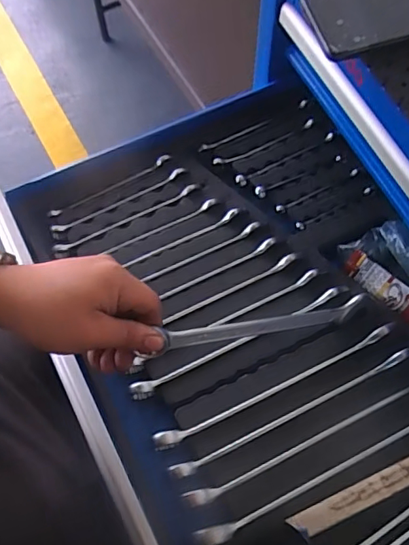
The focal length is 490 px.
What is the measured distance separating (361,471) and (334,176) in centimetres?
32.0

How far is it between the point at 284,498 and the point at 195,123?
0.41 metres

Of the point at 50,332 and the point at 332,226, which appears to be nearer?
the point at 50,332

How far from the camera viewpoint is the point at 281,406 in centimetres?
45.5

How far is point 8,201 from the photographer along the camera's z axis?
1.819ft

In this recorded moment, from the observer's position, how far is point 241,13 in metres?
1.59

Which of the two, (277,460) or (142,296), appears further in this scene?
(277,460)

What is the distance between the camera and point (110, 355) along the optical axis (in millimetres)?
410

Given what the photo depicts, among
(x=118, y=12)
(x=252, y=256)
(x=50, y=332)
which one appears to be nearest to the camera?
(x=50, y=332)

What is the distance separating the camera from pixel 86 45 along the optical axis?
178.7cm

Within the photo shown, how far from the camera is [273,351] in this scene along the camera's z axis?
1.579ft

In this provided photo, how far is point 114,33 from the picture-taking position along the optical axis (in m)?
1.83

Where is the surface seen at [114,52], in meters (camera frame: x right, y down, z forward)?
(-0.288, -0.695, 1.706)

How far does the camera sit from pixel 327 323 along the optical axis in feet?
1.60

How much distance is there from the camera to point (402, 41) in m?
0.41

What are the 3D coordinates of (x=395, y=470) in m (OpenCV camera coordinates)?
(0.169, 0.175, 0.414)

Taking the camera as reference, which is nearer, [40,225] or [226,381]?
[226,381]

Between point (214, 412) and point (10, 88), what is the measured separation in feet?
5.36

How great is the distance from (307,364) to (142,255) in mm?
207

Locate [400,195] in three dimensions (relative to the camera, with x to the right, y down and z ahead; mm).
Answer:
(198, -75, 509)

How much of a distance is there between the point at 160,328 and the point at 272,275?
0.16 metres

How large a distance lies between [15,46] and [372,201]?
1709 millimetres

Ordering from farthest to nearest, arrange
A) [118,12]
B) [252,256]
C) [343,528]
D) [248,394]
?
1. [118,12]
2. [252,256]
3. [248,394]
4. [343,528]
